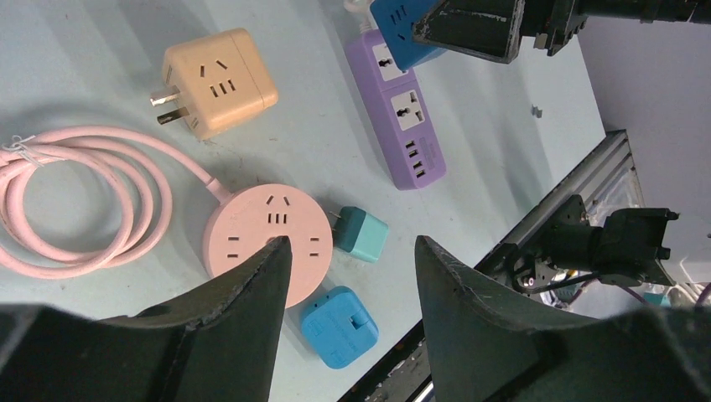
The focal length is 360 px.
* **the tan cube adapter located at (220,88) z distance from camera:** 23.7 centimeters
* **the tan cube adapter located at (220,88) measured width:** 6.9 centimeters
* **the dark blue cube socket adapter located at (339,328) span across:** 5.6 centimeters
